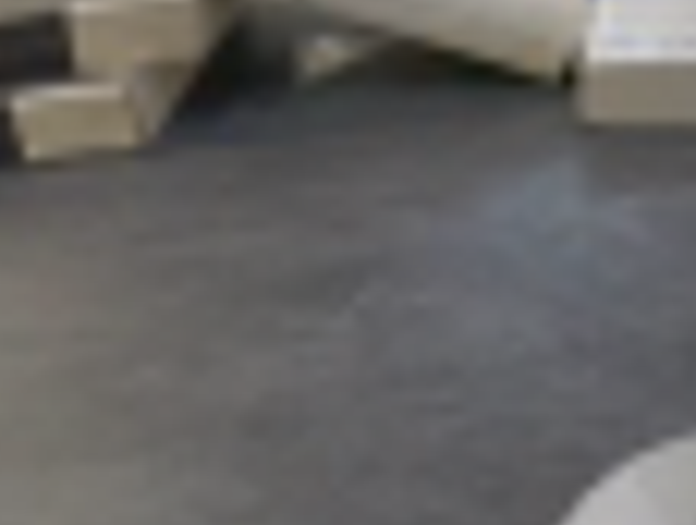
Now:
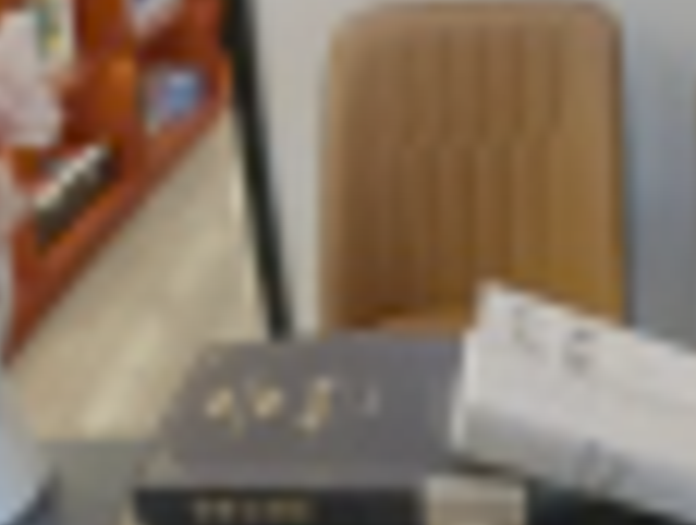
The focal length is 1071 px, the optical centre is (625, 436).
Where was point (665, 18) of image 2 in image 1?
out of view
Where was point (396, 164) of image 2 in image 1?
out of view
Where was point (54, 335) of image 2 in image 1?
out of view
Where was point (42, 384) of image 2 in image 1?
out of view
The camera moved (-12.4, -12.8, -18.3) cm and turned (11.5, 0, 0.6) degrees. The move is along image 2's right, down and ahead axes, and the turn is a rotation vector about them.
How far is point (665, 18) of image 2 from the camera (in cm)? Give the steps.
Same point in image 1: out of view, so can't triangulate
Depth by eye ≈ 146.7 cm
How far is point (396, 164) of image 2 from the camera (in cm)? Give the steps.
Same point in image 1: out of view, so can't triangulate
Depth by eye ≈ 139.8 cm
